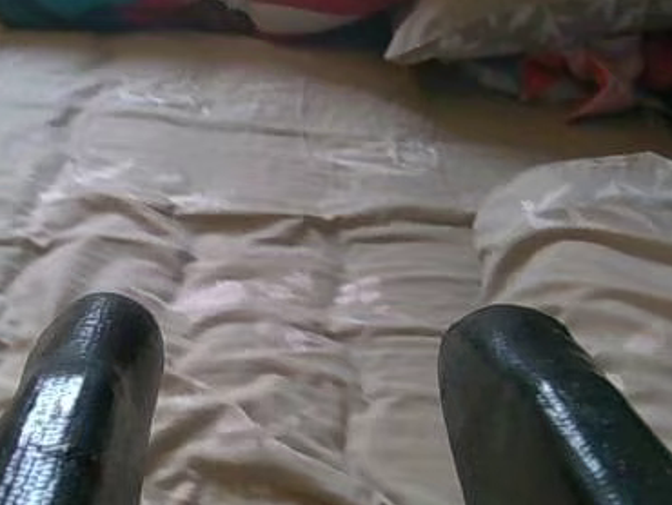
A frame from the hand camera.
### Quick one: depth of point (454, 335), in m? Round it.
Along the camera's viewing axis, point (454, 335) is 0.11 m out.

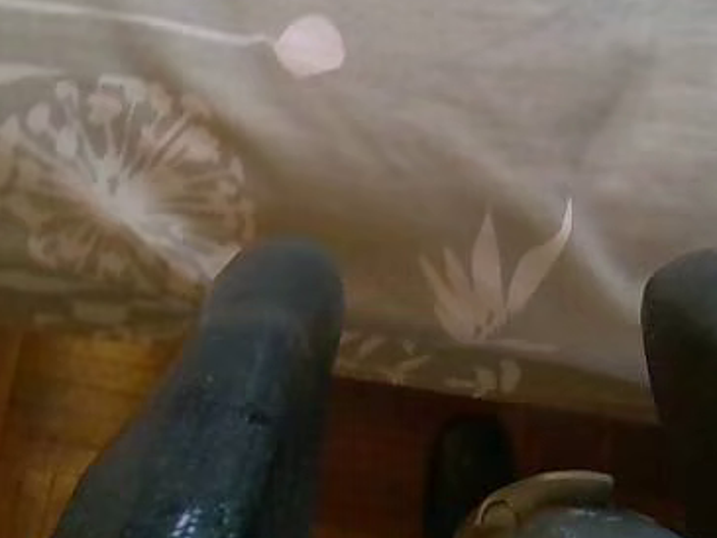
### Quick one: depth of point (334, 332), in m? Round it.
Along the camera's viewing axis, point (334, 332) is 0.09 m out.

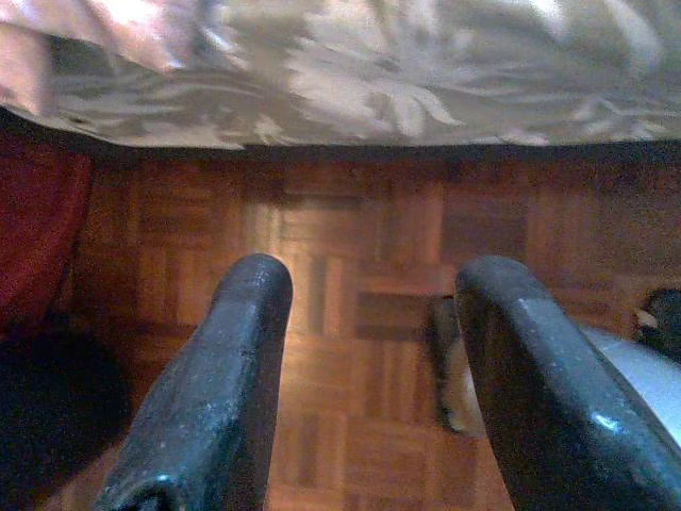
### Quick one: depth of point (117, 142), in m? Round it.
Along the camera's viewing axis, point (117, 142) is 0.52 m out.

